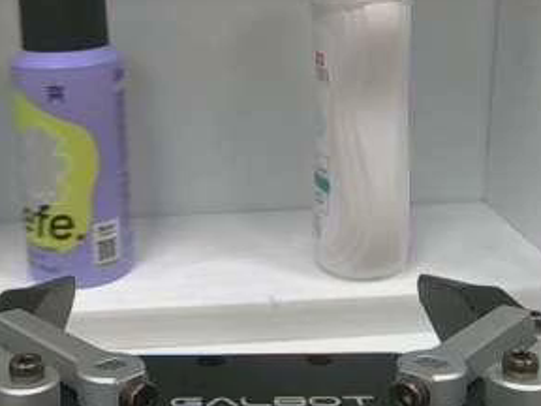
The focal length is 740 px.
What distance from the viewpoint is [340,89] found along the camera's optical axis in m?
0.273

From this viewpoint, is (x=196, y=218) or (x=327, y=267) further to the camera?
(x=196, y=218)

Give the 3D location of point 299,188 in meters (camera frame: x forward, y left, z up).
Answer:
(0.366, -0.014, 0.007)

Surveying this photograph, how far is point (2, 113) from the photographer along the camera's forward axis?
12.97 inches

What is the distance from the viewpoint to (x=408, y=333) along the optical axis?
290 millimetres

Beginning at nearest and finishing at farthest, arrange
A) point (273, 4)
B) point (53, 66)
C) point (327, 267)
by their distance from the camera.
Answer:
point (53, 66) → point (327, 267) → point (273, 4)

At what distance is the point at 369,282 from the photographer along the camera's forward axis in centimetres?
29.7

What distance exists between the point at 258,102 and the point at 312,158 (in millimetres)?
39

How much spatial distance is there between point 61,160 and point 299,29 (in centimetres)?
13.1

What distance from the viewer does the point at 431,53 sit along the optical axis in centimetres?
35.2

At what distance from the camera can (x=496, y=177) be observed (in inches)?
14.32

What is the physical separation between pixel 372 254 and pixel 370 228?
1.1cm

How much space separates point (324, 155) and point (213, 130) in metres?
0.079

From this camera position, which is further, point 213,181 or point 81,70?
point 213,181

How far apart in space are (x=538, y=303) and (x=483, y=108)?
0.108 m

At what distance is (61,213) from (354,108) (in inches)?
4.62

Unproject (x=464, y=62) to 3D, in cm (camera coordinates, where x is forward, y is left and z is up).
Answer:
(35.6, -9.3, 6.7)

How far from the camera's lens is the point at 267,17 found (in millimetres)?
334

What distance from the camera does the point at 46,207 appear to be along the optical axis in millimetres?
278

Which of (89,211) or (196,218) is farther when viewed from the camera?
(196,218)

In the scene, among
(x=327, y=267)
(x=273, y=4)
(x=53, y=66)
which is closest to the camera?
(x=53, y=66)

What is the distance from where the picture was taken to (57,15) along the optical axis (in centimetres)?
25.9

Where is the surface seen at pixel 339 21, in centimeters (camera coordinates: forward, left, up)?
(26.7, -2.5, 6.6)
